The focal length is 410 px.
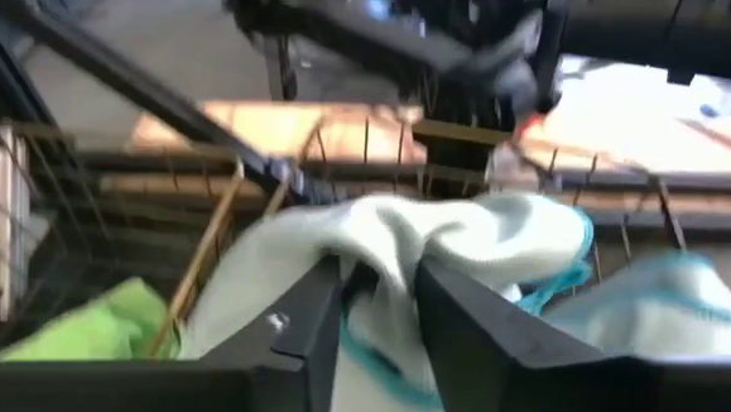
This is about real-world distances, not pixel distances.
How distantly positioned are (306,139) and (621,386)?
0.44 meters

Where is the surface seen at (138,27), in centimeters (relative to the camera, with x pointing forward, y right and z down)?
(252.0, -143.4, -112.7)

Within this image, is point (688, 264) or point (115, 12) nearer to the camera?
point (688, 264)

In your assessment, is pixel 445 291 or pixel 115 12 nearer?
pixel 445 291

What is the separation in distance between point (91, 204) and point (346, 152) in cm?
25.6

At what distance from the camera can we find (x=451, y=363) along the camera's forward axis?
0.269ft

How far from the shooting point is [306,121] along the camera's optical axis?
1.636 feet

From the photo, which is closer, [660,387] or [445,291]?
[660,387]

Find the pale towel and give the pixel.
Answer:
(383,253)

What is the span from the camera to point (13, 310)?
0.32m

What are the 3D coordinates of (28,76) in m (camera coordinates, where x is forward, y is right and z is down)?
(0.299, -0.256, -0.098)

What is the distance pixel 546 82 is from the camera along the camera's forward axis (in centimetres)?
26.3

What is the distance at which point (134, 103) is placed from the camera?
11.65 inches

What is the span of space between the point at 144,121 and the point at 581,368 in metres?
0.54

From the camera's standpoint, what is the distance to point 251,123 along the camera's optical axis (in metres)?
0.49

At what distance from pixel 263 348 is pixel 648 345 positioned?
190mm

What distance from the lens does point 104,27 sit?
2519 mm

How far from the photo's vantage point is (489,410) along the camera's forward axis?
6.7cm
